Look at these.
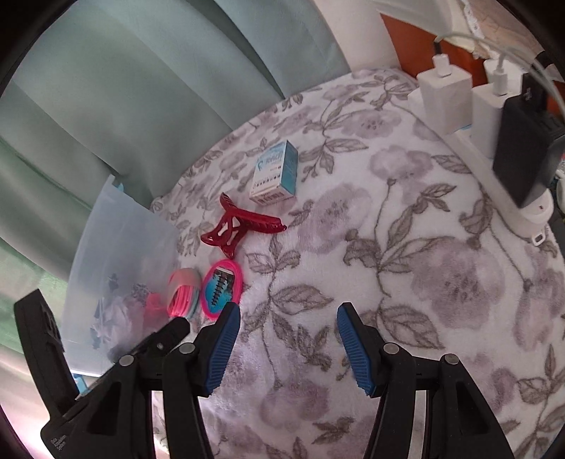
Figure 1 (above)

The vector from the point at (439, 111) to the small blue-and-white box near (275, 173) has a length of 16.8 cm.
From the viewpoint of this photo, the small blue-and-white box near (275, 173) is 21.5 cm away.
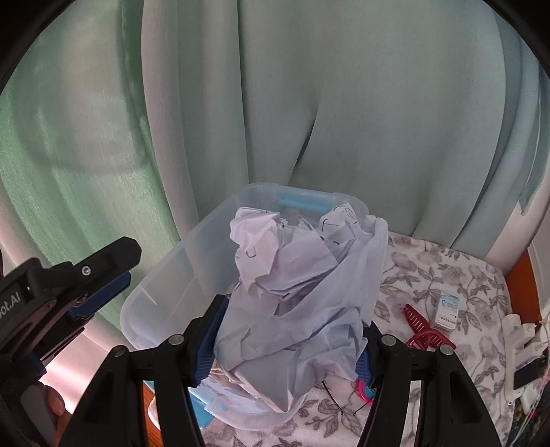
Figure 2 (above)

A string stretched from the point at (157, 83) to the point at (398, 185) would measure 42.7 cm.
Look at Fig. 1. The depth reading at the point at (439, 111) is 10.9 cm.
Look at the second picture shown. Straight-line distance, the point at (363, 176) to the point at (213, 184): 27.7 cm.
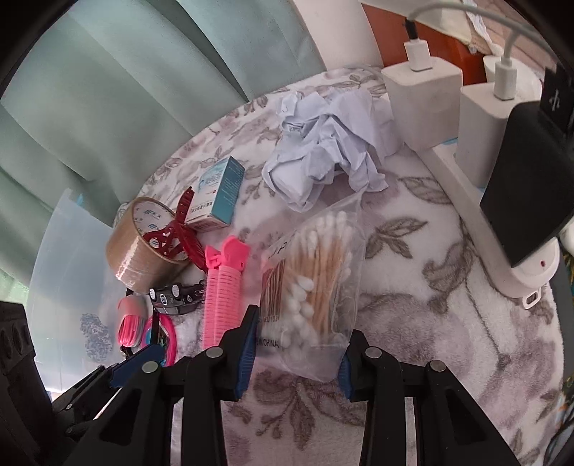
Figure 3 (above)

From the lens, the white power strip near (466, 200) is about 9.3 cm away.
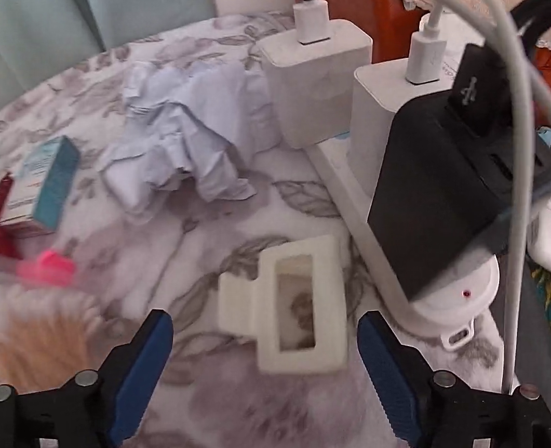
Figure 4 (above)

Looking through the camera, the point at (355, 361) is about 12.3 cm away.
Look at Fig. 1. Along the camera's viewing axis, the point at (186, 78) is 23.0 cm out.
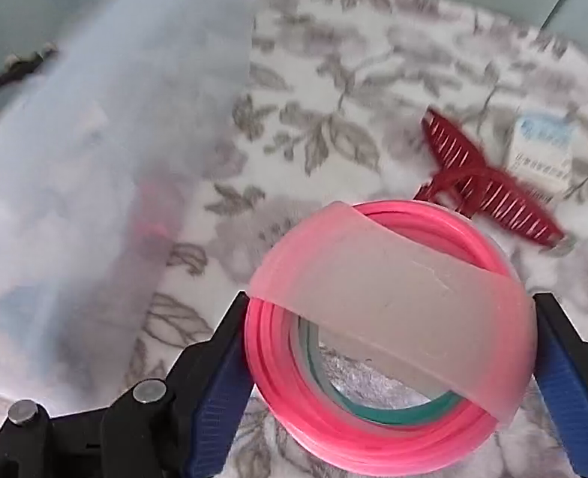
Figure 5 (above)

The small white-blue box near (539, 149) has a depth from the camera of 27.3 cm.
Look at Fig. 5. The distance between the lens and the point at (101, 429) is 7.7 cm.
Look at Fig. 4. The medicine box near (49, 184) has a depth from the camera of 17.2 cm.
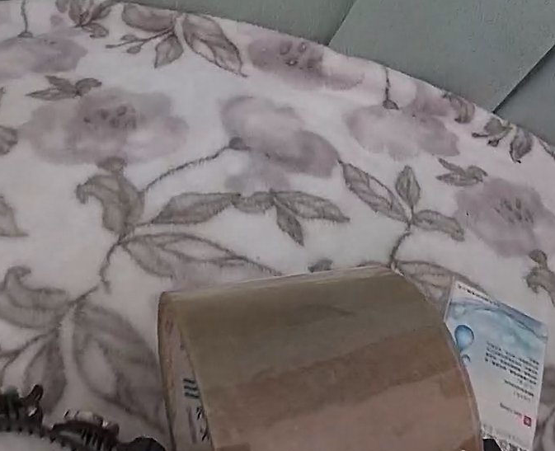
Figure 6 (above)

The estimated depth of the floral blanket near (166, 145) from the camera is 22.5 cm.
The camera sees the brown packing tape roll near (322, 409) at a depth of 8.8 cm.
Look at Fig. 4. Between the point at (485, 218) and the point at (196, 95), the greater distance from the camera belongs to the point at (196, 95).
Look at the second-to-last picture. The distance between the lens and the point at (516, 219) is 25.5 cm.
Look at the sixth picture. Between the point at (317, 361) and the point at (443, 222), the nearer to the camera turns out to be the point at (317, 361).
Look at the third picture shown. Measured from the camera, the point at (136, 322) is 19.7 cm away.
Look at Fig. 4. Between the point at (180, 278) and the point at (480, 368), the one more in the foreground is the point at (480, 368).
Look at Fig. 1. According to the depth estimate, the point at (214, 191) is 33.0 cm from the camera.
